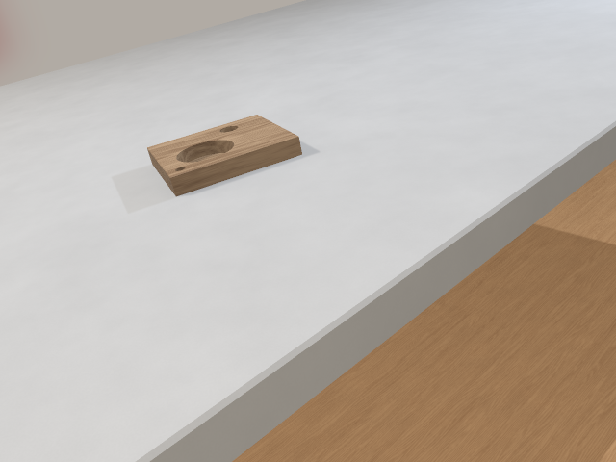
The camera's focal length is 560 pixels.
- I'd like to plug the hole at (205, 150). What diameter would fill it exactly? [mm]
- 46 millimeters.
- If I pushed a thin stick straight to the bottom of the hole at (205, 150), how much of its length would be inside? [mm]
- 11 millimeters.
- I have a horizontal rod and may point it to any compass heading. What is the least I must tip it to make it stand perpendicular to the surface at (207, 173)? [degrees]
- 0 deg.
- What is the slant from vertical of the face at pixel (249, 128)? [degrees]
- 90 deg.
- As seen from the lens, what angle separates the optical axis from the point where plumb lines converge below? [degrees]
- 63 deg.
